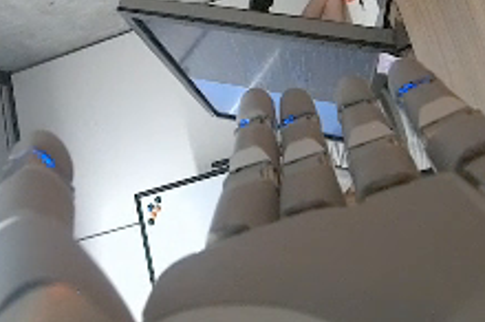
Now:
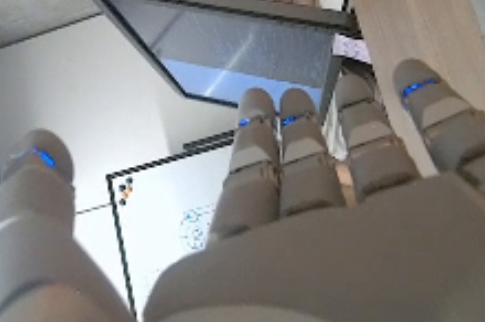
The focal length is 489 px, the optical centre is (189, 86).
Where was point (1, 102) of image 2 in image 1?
[29, 121]
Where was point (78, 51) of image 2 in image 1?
[105, 70]
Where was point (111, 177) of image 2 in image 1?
[139, 196]
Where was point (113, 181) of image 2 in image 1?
[141, 201]
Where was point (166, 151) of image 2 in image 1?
[193, 169]
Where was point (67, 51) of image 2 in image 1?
[94, 70]
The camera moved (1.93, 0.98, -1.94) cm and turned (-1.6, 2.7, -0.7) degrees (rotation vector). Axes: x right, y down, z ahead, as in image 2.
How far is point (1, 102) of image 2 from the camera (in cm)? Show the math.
Same point in image 1: (29, 121)
Lens distortion: small
Corrected for the turn = (29, 121) rotated by (1.6, -2.7, 0.7) degrees = (3, 106)
Parallax in y = 106 - 102 = 4 px, too small to triangulate
Estimated depth ~ 250.3 cm
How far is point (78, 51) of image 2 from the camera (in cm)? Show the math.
Same point in image 1: (105, 70)
Lens distortion: small
Corrected for the turn = (105, 70) rotated by (1.6, -2.7, 0.7) degrees = (81, 55)
Parallax in y = 55 - 51 = 4 px, too small to triangulate
Estimated depth ~ 248.4 cm
